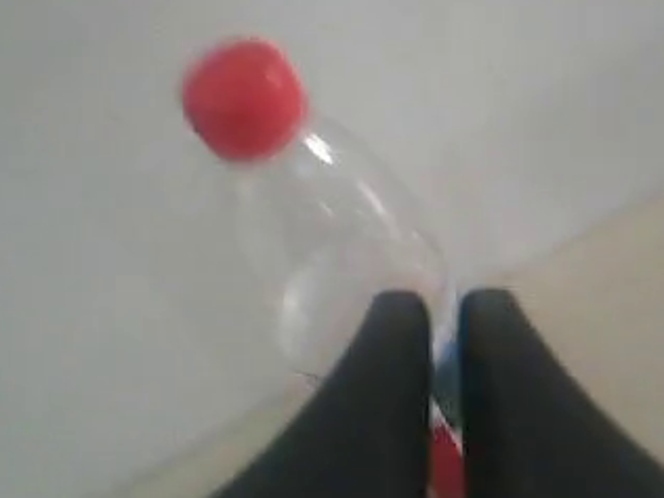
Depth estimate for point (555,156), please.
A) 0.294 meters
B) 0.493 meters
B) 0.493 meters
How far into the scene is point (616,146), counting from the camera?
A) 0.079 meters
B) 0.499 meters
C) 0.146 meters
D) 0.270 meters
B) 0.499 meters
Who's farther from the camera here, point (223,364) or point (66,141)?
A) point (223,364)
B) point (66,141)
A) point (223,364)
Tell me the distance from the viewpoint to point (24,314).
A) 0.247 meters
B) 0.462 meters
B) 0.462 meters
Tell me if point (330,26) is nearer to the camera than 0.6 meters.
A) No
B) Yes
B) Yes
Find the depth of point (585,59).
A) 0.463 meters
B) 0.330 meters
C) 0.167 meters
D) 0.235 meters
A) 0.463 meters
